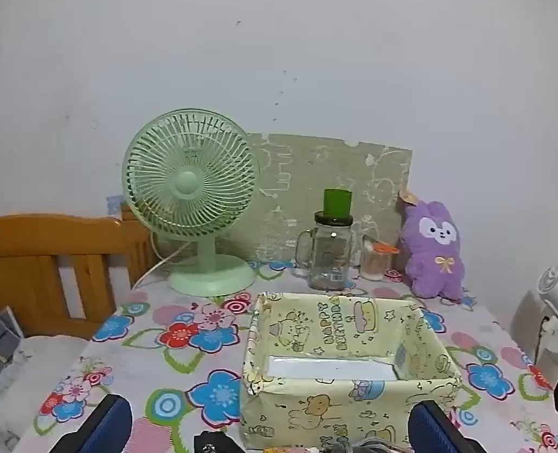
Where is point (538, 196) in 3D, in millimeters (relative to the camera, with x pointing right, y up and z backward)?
(700, 128, -710)

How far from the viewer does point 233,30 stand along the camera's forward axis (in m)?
0.624

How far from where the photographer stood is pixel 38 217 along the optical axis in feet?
2.252

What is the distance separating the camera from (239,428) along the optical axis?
296 mm

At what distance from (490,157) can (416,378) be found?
62.5cm

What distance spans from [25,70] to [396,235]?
1.013 m

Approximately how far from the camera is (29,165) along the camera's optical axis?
0.671 metres

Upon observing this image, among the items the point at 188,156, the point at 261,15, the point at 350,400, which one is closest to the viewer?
the point at 350,400

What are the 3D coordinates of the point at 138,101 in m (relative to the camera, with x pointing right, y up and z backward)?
(-0.299, 0.291, -0.655)

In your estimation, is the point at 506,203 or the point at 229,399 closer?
the point at 229,399

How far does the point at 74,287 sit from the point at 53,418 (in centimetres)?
53.1

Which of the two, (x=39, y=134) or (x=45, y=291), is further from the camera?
(x=45, y=291)

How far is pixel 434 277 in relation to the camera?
1.939 feet

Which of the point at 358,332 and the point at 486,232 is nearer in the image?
the point at 358,332

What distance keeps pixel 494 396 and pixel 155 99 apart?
789mm

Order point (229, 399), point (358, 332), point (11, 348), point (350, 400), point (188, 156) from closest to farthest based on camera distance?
1. point (350, 400)
2. point (229, 399)
3. point (358, 332)
4. point (188, 156)
5. point (11, 348)

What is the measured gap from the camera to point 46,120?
647 mm

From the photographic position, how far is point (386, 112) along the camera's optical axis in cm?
67.3

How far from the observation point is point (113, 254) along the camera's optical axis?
28.14 inches

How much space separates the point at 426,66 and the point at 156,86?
583mm

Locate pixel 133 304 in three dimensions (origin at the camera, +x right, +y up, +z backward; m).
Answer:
(-0.280, -0.141, -0.584)

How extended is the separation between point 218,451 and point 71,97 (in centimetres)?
78.6

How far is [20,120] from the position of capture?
639 mm
